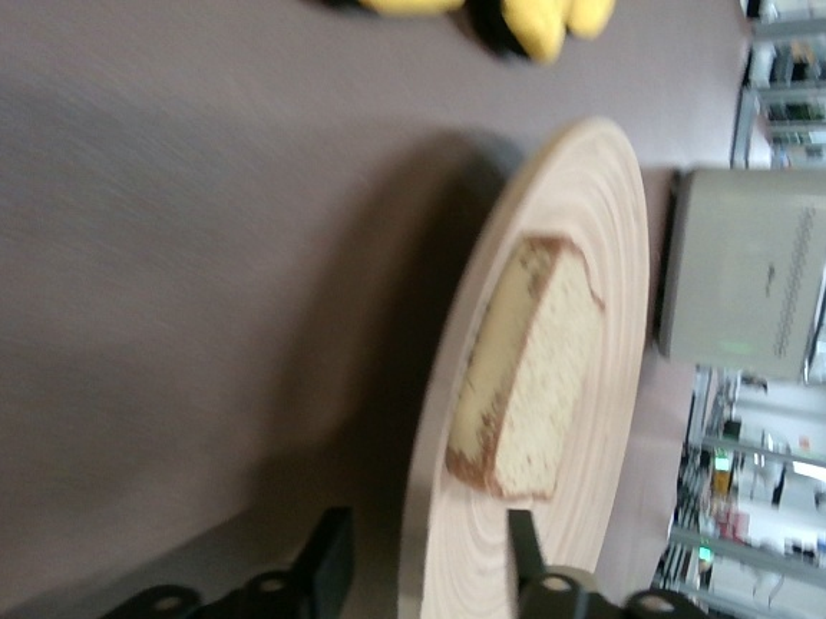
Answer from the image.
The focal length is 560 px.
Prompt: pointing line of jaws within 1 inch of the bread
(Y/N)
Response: N.

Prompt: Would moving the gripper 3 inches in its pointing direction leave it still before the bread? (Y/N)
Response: N.

